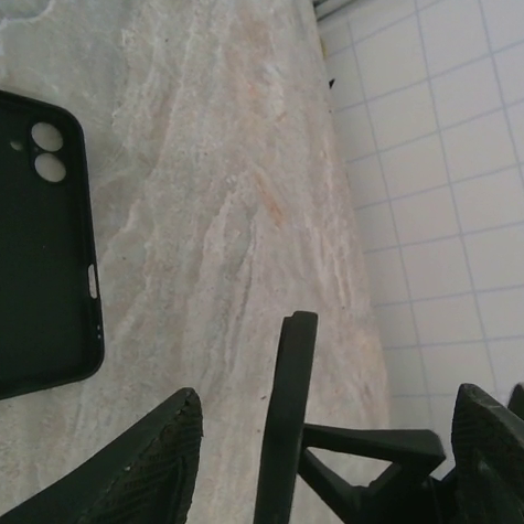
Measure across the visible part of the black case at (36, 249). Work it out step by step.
Actual span: about 15.1 cm
Edge pixels: (36, 102), (36, 389)
Span in pixels = 389 - 102 = 287 px
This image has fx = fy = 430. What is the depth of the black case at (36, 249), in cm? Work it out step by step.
Distance from the camera = focal length * actual span / span in pixels = 430 * 15.1 / 287 = 22.6 cm
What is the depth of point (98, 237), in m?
0.255
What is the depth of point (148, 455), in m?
0.067
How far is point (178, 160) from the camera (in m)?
0.320
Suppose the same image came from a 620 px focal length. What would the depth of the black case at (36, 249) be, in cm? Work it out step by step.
Distance from the camera = focal length * actual span / span in pixels = 620 * 15.1 / 287 = 32.6 cm
